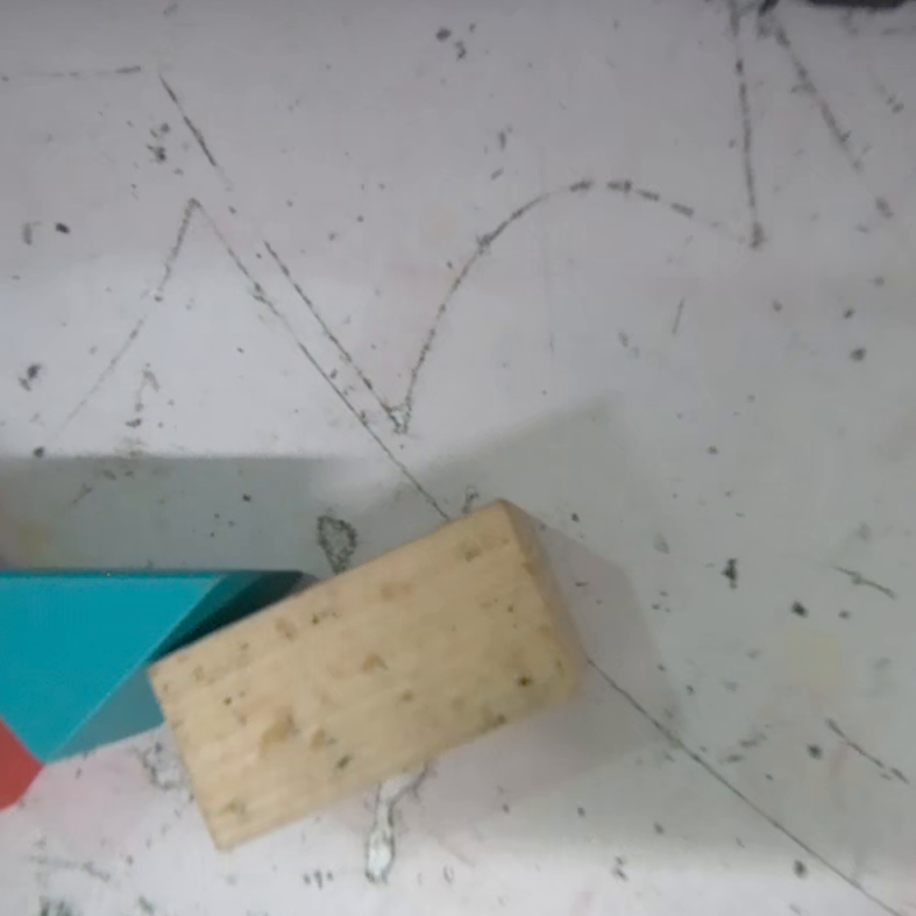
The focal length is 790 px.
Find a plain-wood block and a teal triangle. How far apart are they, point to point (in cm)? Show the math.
Plain-wood block: pixel (419, 650), depth ~ 11.6 cm
Teal triangle: pixel (55, 639), depth ~ 11.9 cm
Offset across the image ~ 5.6 cm
Depth offset = 11.9 - 11.6 = 0.3 cm
Total distance = sqrt(offset across the image**2 + depth offset**2) = sqrt(5.6**2 + 0.3**2) = 5.6 cm
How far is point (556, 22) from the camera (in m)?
0.14
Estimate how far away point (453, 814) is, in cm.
14.6
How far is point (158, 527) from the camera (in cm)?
14.9
